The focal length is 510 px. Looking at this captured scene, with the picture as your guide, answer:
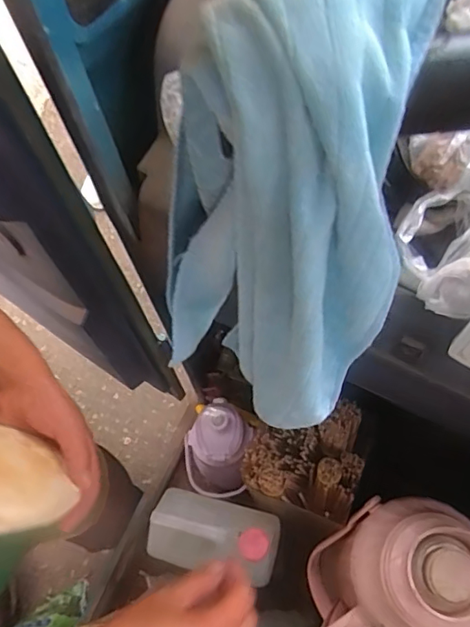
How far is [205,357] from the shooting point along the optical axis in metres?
0.745

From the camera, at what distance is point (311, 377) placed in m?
0.284

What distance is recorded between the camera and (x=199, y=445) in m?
0.698

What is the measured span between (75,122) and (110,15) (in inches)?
3.28

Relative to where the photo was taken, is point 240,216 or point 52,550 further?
point 52,550

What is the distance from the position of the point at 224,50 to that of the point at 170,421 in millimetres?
1044

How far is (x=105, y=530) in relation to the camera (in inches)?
35.98

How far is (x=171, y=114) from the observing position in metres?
0.390

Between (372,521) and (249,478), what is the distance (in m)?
0.136

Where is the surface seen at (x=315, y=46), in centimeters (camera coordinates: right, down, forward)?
(2.5, -8.0, 15.6)

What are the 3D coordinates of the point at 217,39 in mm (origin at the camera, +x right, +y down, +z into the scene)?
(-5, -84, 162)

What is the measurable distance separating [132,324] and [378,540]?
1.200 feet

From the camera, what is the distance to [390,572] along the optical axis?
0.455 meters

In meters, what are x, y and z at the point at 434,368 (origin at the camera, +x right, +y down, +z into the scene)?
(0.151, 0.041, 0.376)

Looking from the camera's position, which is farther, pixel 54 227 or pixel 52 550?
pixel 52 550

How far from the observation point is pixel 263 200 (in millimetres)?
189

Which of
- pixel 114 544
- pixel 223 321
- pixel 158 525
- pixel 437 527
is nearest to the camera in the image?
pixel 437 527

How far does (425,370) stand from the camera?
38.2 centimetres

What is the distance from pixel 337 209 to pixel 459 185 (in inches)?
7.47

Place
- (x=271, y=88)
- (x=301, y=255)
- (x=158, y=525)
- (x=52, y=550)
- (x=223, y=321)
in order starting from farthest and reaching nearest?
(x=52, y=550)
(x=223, y=321)
(x=158, y=525)
(x=301, y=255)
(x=271, y=88)

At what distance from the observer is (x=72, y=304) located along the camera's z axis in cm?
64.2

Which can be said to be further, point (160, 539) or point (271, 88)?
point (160, 539)

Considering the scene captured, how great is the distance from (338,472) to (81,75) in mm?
430
